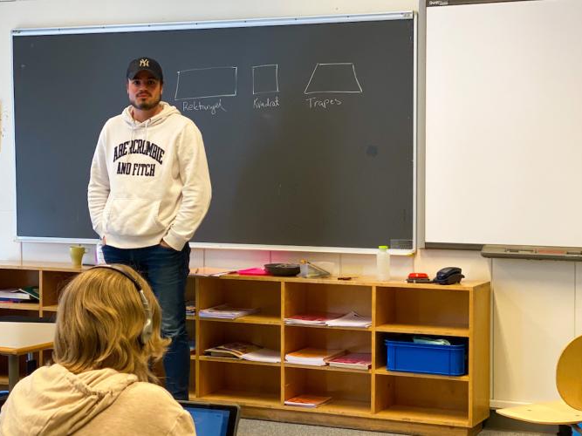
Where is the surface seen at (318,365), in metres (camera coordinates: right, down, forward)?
(0.13, 0.73, 4.39)

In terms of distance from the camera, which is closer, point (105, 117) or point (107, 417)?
point (107, 417)

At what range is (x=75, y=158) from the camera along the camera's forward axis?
513 cm

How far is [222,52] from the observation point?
4.78m

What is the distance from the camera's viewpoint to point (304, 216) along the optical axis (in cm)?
463

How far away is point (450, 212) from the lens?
437 centimetres

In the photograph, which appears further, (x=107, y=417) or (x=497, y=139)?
(x=497, y=139)

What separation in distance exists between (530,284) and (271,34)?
6.06 ft

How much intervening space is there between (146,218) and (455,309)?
1.61m

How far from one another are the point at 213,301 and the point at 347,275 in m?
0.75

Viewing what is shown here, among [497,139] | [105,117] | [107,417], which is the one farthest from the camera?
[105,117]

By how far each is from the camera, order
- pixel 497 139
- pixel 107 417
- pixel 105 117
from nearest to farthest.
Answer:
pixel 107 417, pixel 497 139, pixel 105 117

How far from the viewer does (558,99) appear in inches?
163

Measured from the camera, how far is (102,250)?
4189 millimetres

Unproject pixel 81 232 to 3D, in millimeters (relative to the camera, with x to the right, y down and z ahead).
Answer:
(-1211, 83, 5129)

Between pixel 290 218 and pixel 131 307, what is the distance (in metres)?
2.94

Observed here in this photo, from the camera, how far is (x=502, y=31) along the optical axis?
4.22 m

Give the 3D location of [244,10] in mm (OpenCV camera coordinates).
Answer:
(-250, -1119, 4787)

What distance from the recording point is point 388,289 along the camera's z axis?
4462mm

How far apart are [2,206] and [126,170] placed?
165 cm

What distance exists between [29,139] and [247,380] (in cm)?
193

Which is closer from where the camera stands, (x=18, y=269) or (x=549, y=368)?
(x=549, y=368)

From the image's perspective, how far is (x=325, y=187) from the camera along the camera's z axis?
4585mm
